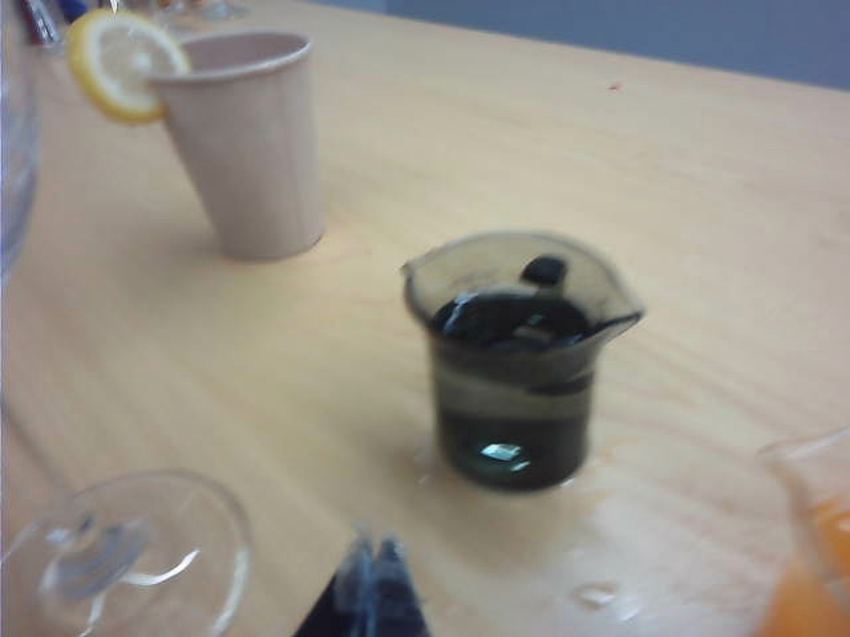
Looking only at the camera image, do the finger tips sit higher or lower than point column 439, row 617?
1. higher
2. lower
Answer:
1
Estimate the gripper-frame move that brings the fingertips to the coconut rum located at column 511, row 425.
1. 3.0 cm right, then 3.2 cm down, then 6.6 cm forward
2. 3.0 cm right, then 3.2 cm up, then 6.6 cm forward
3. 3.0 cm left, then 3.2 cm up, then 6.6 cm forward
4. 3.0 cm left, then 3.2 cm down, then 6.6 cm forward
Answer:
1
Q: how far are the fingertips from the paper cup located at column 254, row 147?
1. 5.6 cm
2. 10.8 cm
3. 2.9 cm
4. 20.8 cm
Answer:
4
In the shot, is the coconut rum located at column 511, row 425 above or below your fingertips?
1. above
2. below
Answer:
1
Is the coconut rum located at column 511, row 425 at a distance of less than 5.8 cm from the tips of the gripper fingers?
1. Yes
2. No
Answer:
2
